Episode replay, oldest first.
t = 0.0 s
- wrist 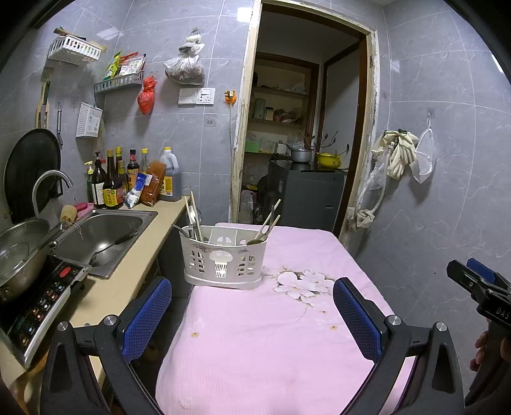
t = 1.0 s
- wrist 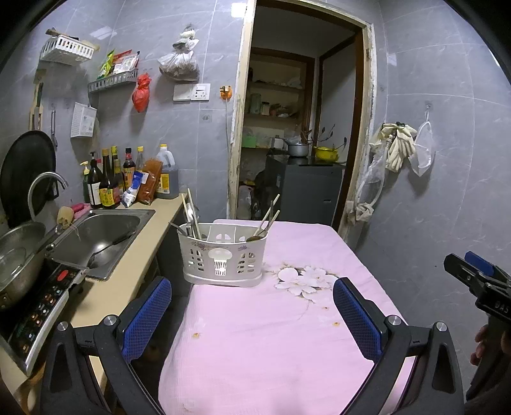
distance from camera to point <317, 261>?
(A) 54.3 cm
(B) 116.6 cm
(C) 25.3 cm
A

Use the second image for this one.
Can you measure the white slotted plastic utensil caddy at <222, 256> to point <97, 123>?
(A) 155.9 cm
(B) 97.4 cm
B

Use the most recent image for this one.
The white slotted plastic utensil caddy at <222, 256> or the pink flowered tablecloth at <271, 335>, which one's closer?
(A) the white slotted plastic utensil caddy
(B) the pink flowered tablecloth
B

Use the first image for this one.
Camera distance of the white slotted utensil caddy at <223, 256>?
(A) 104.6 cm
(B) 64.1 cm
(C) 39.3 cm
C

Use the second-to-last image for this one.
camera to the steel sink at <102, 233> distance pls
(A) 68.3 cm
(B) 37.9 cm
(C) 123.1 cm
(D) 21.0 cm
A

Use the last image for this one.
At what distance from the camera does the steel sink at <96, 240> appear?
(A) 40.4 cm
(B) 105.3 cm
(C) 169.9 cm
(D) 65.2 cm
D

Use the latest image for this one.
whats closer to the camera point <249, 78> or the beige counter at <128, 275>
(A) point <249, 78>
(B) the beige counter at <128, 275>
B

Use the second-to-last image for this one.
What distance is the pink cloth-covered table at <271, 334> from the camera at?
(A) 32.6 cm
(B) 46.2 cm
A

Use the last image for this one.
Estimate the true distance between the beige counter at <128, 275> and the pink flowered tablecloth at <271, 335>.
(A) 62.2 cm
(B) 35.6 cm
B

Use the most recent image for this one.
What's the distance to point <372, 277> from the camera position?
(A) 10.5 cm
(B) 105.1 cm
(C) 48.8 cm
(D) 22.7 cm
C

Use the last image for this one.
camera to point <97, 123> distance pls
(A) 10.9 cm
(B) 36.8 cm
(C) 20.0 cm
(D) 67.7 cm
D

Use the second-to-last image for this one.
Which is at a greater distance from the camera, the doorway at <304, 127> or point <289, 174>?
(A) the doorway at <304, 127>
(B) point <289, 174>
A

